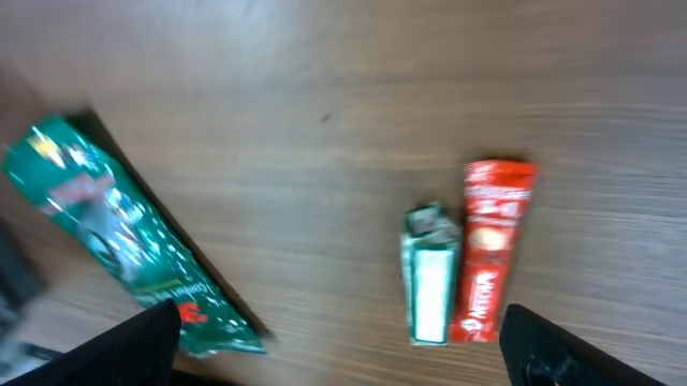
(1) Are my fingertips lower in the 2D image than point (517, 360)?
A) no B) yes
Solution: A
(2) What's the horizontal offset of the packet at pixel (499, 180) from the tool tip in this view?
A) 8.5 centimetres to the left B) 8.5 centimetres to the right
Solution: B
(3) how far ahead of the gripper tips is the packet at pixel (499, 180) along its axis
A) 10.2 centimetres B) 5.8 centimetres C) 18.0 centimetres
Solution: A
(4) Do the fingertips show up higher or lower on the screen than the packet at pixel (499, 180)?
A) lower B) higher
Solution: A
